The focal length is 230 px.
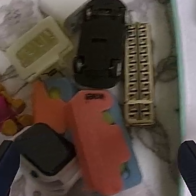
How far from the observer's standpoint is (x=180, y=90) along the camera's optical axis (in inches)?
5.23

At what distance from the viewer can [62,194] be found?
16.6 centimetres

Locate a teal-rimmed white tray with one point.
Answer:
(180, 35)

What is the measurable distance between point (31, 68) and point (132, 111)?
8.8 cm

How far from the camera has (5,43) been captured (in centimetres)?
22.6

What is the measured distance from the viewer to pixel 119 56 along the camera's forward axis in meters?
0.161

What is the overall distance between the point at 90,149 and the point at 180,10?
136mm

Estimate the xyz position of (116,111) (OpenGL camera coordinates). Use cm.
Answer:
(1.3, -0.9, -15.7)

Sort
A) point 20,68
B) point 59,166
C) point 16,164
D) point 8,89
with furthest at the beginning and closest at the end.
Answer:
1. point 8,89
2. point 20,68
3. point 59,166
4. point 16,164

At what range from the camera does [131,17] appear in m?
0.191

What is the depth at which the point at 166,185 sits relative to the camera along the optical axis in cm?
14.8

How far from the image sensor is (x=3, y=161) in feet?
0.302

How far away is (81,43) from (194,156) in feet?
0.374

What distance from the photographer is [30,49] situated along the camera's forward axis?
0.180m

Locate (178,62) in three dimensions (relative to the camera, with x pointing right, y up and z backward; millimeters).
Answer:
(51, 22, -137)

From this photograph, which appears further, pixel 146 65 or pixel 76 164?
pixel 146 65

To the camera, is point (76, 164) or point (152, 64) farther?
point (152, 64)

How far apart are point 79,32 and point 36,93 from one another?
6.4 cm
